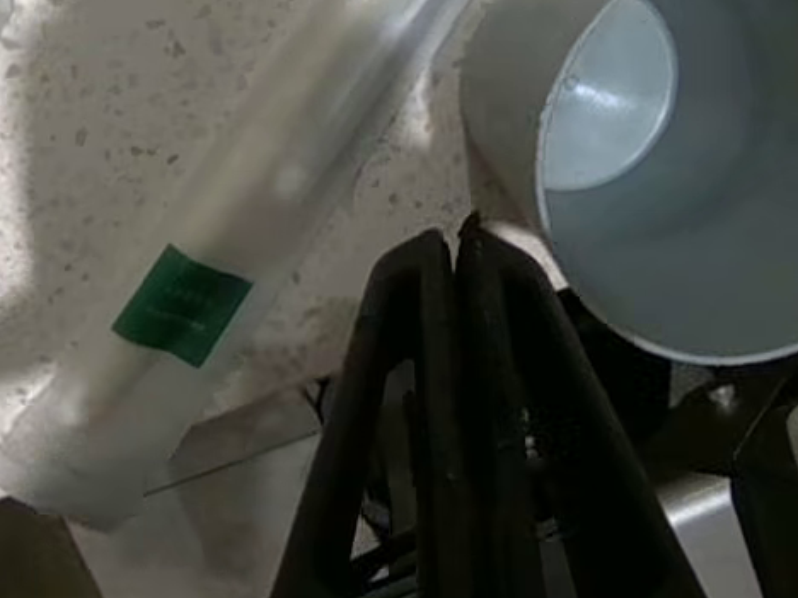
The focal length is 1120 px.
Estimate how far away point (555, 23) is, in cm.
22.3
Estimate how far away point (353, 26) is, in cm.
27.2
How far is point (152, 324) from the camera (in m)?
0.291
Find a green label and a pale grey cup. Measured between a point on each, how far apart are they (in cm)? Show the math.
Green label: at (183, 307), depth ≈ 29.3 cm
Pale grey cup: at (713, 77), depth ≈ 27.5 cm
Gap in the image plane ≈ 14.5 cm
Depth gap = 29.3 - 27.5 = 1.8 cm
Straight-line distance = √(gap in the image plane² + depth gap²) = √(14.5² + 1.8²) = 14.6 cm
